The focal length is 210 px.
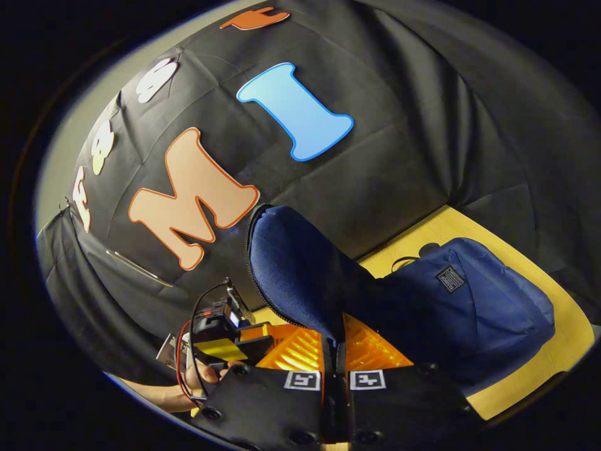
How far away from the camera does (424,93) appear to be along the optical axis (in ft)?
1.201

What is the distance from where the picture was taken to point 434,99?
0.365 metres

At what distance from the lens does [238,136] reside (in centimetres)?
45.4

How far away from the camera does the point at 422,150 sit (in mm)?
445

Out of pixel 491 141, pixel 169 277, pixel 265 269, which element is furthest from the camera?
pixel 169 277

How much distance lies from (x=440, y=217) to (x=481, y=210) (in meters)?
0.164

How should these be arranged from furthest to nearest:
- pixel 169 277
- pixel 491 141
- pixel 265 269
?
pixel 169 277
pixel 491 141
pixel 265 269

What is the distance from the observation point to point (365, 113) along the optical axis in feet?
1.359

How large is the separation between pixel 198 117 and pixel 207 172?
0.189 m

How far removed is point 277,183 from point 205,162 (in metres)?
0.211

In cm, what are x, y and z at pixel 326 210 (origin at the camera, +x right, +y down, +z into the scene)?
(6.8, -4.4, 51.8)

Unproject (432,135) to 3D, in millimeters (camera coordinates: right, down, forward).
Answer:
(358, -300, 421)

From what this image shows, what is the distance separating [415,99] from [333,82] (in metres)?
0.236

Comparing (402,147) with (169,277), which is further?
(169,277)

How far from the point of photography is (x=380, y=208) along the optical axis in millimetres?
516

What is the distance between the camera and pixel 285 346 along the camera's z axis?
0.298 feet

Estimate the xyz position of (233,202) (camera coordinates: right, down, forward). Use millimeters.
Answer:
(-179, -70, 508)

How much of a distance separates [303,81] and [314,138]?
198mm

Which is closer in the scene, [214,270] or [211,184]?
[211,184]

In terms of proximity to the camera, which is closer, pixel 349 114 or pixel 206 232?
pixel 349 114

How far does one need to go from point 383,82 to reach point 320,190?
400 mm

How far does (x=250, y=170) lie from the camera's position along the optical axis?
0.485m

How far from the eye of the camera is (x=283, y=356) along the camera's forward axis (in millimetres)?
82
